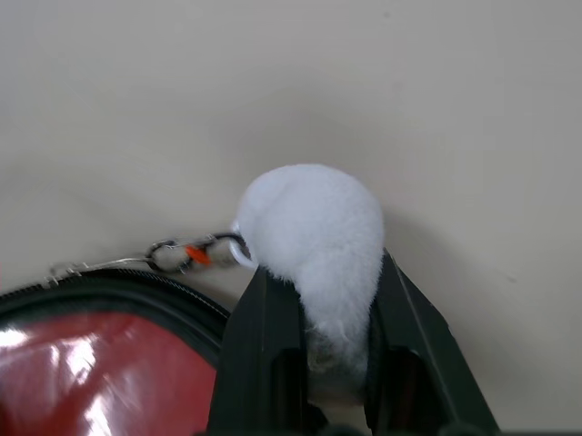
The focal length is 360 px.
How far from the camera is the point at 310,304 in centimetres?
6.4

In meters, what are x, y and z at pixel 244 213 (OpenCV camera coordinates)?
(-0.011, -0.001, 0.095)

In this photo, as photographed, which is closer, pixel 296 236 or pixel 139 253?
pixel 296 236

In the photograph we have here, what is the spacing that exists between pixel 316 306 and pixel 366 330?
0.010 metres

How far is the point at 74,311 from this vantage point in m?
0.126

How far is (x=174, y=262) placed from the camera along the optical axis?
131 mm

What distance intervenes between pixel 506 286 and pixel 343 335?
2.54 inches

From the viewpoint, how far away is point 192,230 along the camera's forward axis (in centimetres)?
13.3

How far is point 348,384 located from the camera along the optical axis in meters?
0.067

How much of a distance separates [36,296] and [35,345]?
1.7cm

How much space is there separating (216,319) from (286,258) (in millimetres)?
60

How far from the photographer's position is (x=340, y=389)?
68 mm

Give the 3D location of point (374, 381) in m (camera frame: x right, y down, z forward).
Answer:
(0.016, 0.029, 0.063)

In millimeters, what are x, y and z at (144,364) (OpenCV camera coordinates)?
(-48, 50, 120)

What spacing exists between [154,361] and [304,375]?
8.0cm

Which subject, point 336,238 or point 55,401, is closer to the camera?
point 336,238

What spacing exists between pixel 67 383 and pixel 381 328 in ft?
0.391

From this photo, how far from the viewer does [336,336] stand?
6.4cm

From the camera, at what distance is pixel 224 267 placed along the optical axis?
0.127m

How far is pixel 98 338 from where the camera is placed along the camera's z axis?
124 mm

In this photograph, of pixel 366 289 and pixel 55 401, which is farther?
pixel 55 401
